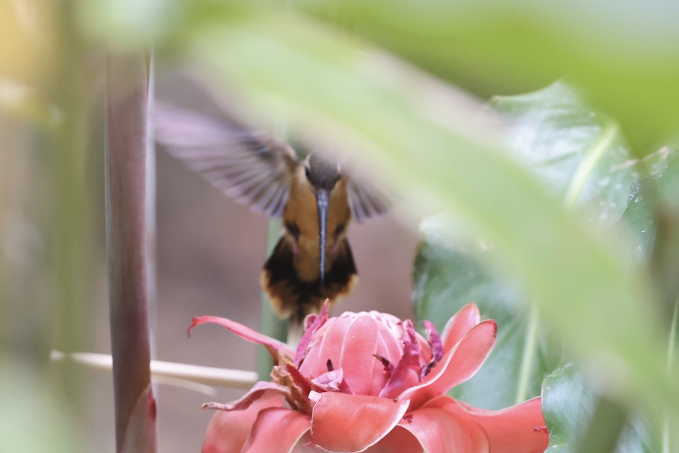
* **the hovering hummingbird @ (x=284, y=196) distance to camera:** 13.0 in
